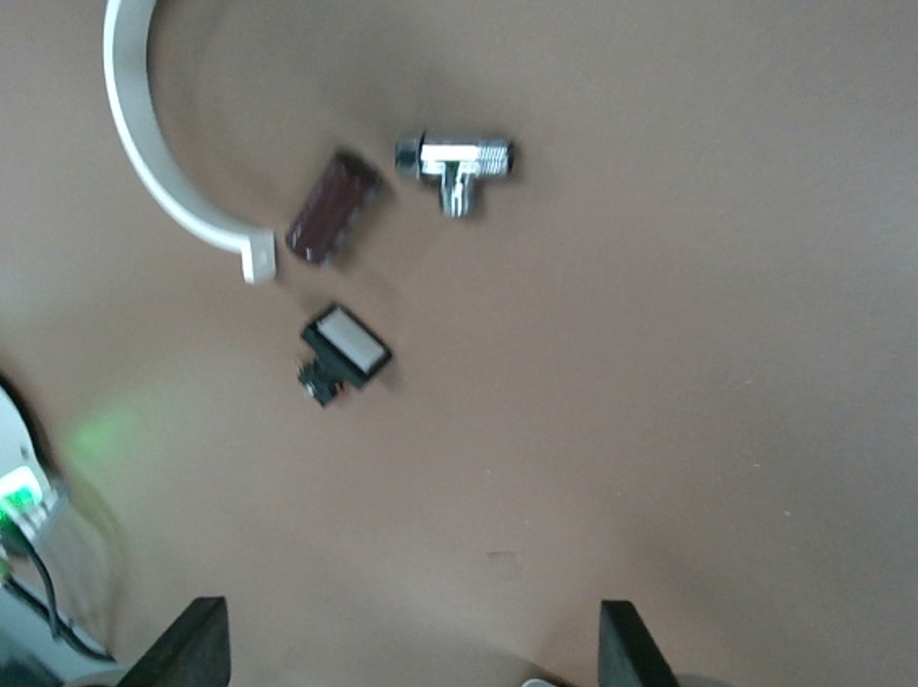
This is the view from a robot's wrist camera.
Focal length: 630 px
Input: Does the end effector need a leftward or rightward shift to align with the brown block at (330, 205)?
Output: left
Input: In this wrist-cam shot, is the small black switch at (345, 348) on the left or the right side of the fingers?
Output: left
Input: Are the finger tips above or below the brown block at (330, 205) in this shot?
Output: below
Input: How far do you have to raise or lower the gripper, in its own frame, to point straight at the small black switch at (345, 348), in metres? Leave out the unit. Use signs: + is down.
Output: -0.072
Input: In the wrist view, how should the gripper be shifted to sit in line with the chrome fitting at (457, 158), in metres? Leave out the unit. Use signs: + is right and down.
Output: +0.012, -0.167
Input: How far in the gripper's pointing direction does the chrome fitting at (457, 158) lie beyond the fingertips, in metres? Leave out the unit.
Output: 0.162
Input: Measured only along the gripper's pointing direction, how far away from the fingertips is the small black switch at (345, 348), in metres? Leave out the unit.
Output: 0.219
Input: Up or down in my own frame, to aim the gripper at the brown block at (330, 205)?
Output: up
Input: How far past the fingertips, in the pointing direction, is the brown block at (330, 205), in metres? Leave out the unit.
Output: 0.191
